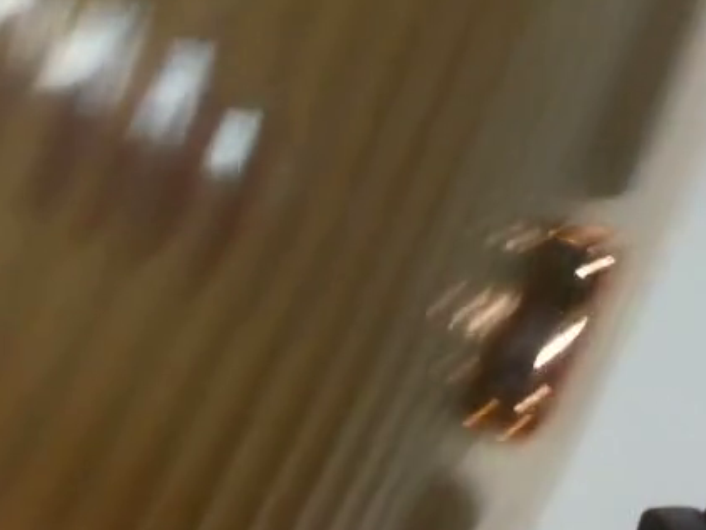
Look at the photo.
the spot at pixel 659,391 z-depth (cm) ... 31.0
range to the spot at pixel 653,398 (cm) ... 31.0
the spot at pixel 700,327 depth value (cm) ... 31.2
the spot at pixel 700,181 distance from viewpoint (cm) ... 32.2
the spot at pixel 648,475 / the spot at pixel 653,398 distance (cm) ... 2.3
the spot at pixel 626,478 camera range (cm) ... 30.6
